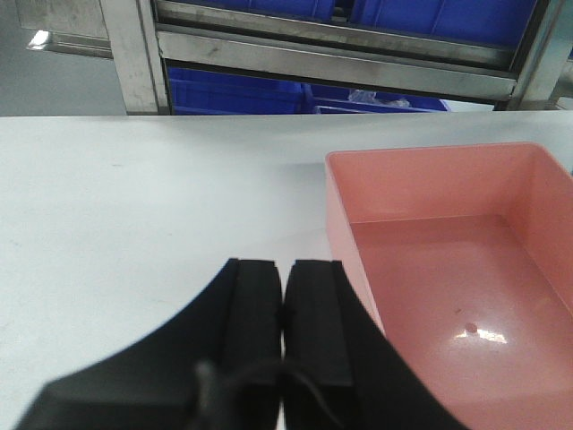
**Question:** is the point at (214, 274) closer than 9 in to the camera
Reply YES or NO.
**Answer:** NO

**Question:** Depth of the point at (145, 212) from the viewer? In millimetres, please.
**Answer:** roughly 477 mm

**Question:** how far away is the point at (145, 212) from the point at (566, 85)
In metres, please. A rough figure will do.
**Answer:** roughly 0.64 m

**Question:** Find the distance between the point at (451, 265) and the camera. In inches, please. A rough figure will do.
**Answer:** roughly 18 in

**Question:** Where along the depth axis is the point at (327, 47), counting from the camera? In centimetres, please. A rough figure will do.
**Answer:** roughly 61 cm

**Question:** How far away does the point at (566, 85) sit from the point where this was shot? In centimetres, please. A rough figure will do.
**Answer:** roughly 67 cm

